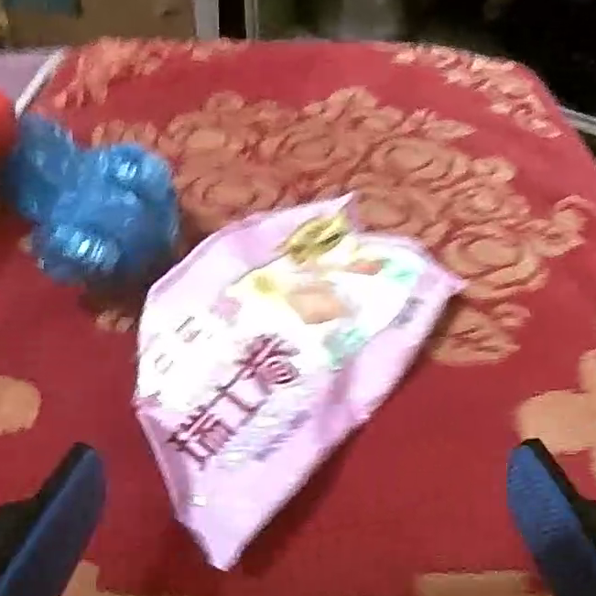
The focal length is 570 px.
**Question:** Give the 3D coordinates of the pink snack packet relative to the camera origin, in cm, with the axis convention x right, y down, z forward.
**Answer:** -0.5, 1.6, 15.6

